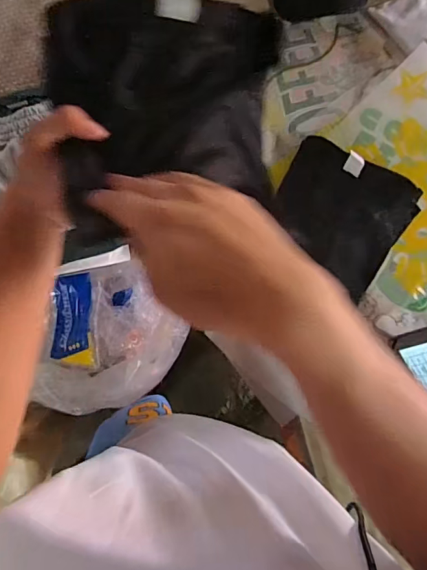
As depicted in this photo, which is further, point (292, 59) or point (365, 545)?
point (292, 59)

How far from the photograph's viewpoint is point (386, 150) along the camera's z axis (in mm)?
703

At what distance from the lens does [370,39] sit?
2.347ft

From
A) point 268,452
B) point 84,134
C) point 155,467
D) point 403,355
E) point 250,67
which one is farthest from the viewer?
point 403,355

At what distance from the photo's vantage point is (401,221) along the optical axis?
2.298 feet

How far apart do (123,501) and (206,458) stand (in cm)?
12.5

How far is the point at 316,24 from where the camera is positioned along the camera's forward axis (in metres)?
0.72

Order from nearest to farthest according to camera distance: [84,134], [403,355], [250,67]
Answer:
[84,134]
[250,67]
[403,355]

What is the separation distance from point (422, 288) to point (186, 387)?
2.428 ft

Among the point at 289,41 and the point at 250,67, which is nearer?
the point at 250,67

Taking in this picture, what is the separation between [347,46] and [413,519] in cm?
70.2

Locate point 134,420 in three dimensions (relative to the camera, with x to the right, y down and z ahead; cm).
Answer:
(-14.4, 23.4, 78.7)

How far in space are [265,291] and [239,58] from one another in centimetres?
21.9

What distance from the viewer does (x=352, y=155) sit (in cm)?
67.0

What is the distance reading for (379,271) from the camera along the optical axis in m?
0.72

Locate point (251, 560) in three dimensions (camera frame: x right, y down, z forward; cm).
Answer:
(2.4, 18.3, 32.1)

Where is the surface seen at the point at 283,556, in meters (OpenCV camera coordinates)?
(0.046, 0.186, 0.332)

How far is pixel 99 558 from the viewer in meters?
0.29

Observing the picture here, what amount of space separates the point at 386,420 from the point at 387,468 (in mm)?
33

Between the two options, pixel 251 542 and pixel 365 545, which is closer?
pixel 251 542

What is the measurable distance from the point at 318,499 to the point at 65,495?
0.23 meters

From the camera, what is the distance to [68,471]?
40.5 centimetres

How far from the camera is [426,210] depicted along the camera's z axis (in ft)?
2.33
